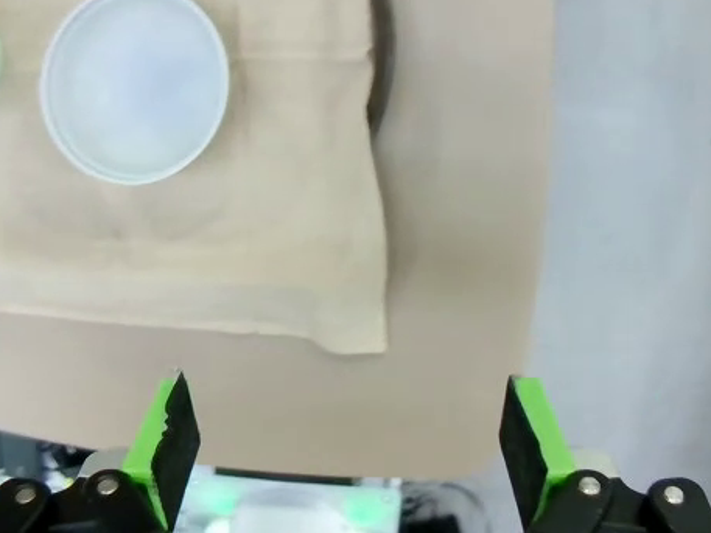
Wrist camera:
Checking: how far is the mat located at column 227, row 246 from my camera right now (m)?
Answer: 0.347 m
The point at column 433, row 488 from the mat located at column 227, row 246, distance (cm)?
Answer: 131.5 cm
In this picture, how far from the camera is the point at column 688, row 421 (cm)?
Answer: 142.6 cm
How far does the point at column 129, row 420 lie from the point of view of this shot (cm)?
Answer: 40.6 cm
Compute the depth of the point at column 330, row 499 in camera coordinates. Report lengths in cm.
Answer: 57.6 cm
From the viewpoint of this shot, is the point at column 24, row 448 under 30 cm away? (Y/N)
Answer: N
